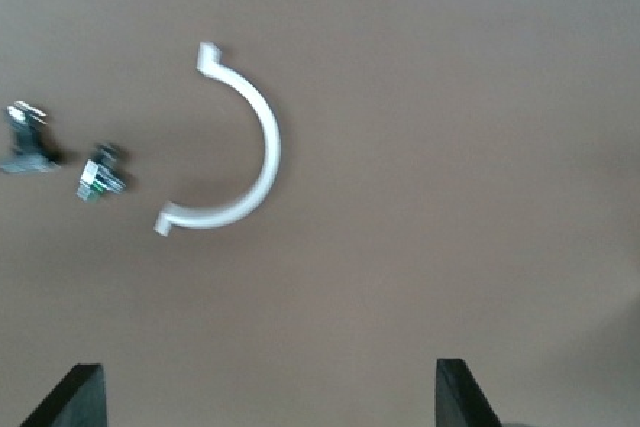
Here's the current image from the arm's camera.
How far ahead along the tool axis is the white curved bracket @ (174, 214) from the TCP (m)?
0.389 m
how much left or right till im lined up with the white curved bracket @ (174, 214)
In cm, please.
12.3 cm left
